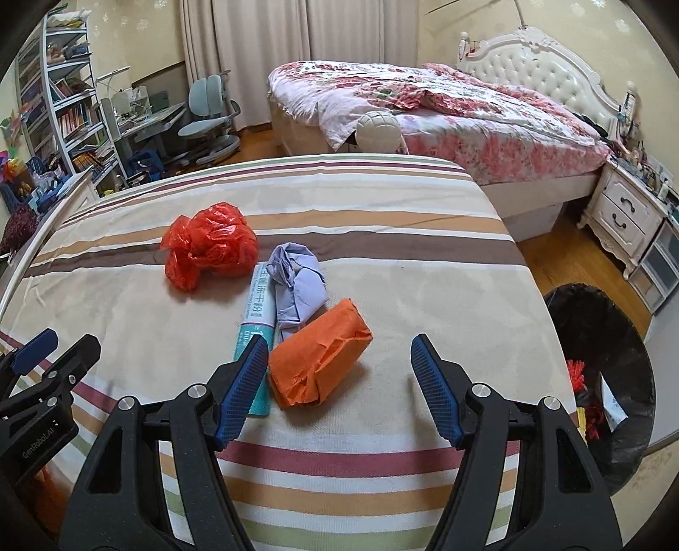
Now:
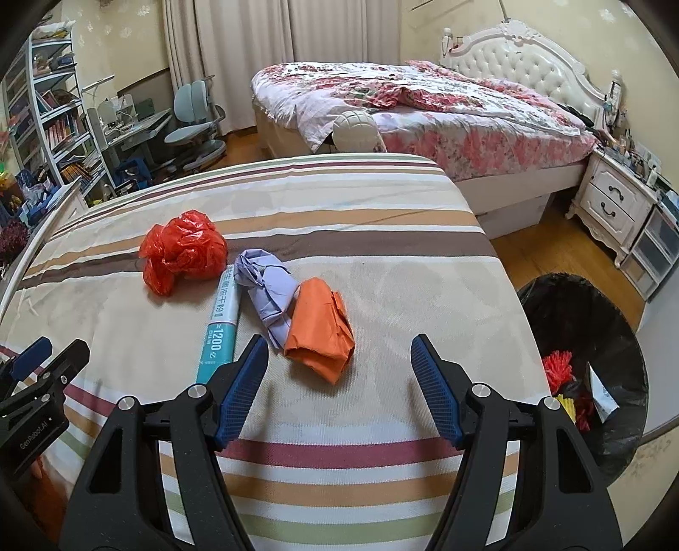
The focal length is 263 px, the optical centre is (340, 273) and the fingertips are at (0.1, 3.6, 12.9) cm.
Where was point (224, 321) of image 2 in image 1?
[260, 322]
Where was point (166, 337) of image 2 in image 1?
[191, 336]
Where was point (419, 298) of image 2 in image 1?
[458, 305]
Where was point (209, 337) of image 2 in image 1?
[244, 338]
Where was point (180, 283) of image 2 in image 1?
[206, 279]
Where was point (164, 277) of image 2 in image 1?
[188, 272]
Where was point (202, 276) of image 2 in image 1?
[232, 272]
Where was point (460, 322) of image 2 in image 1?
[498, 330]
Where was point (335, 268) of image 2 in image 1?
[374, 270]
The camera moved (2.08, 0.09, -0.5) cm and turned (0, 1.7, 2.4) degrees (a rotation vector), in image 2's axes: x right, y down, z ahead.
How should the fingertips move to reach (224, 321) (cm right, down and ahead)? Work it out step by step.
In image 1: (260, 322)
Lens distortion: too large to triangulate
Depth by eye ≈ 14.0 cm
Right of the camera ≈ -6.8 cm
Down from the camera ≈ 2.8 cm
Offset = (right, down, depth) − fingertips = (-6.8, 2.8, 14.0) − (0.1, 3.6, 12.9) = (-6.9, -0.8, 1.1) cm
Would the fingertips close on that exact spot? no
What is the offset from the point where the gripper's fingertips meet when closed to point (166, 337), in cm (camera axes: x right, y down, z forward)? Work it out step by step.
In image 1: (191, 336)
Lens distortion: too large to triangulate
Depth by eye ≈ 14.4 cm
Right of the camera ≈ -11.6 cm
Down from the camera ≈ 4.3 cm
Offset = (right, down, depth) − fingertips = (-11.6, 4.3, 14.4) − (0.1, 3.6, 12.9) = (-11.7, 0.7, 1.5) cm
Would the fingertips close on that exact spot? no
